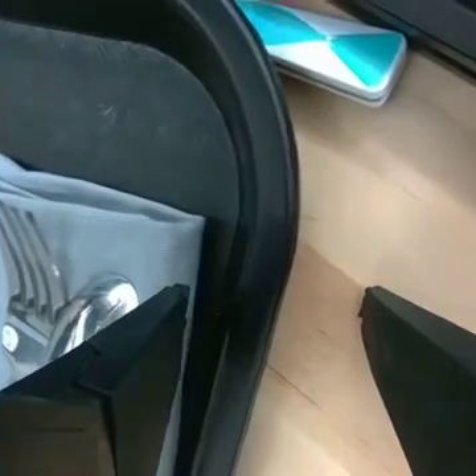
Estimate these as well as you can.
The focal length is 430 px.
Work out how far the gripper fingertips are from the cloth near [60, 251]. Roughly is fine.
The cloth near [60, 251] is located 8 centimeters from the end effector's fingertips.
